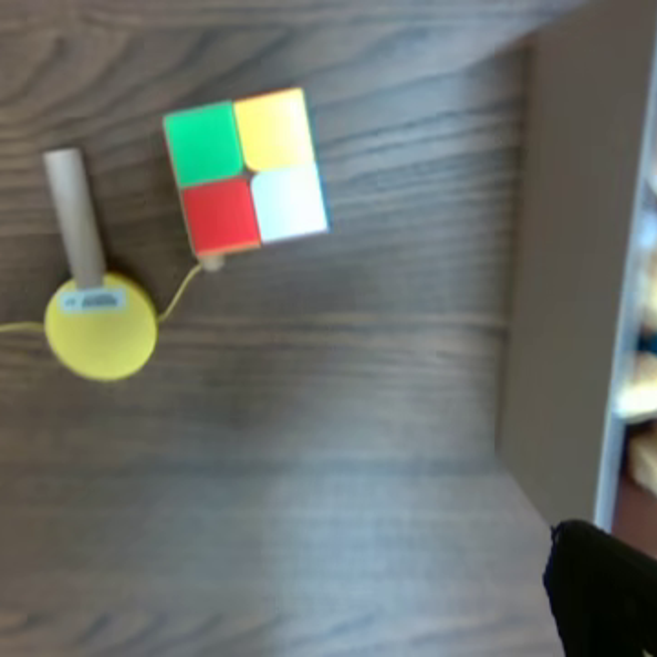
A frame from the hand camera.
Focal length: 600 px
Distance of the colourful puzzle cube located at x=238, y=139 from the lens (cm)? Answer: I'd estimate 20.2cm.
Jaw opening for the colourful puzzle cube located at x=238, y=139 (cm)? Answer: Roughly 4.9cm.
